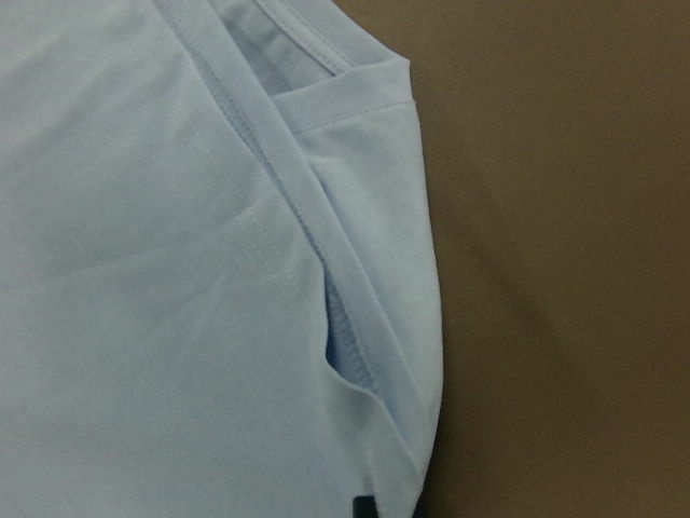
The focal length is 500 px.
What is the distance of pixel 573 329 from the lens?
0.175 m

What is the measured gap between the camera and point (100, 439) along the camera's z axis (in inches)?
7.13

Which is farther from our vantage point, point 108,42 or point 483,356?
point 108,42

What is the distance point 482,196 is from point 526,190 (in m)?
0.016

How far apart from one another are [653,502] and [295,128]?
181mm

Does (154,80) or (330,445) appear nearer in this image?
(330,445)

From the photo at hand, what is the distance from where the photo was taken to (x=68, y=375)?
185 mm

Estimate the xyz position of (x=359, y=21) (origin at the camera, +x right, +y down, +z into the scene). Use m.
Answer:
(0.005, -0.093, 0.196)

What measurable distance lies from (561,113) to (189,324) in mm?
159

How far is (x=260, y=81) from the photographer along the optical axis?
0.195 m

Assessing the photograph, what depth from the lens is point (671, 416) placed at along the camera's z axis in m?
0.169

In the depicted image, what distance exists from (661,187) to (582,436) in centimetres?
9.3

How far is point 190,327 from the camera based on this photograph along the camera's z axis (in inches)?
7.31

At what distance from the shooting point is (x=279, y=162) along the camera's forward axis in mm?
189

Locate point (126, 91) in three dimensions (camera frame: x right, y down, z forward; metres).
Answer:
(-0.087, -0.066, 0.198)

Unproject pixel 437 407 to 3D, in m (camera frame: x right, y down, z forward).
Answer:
(0.031, 0.051, 0.168)

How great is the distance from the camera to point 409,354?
17.0cm

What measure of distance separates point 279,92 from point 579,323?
140 millimetres

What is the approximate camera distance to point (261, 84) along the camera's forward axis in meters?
0.195

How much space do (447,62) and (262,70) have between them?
7.2 cm

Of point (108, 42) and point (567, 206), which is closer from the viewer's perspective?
point (567, 206)
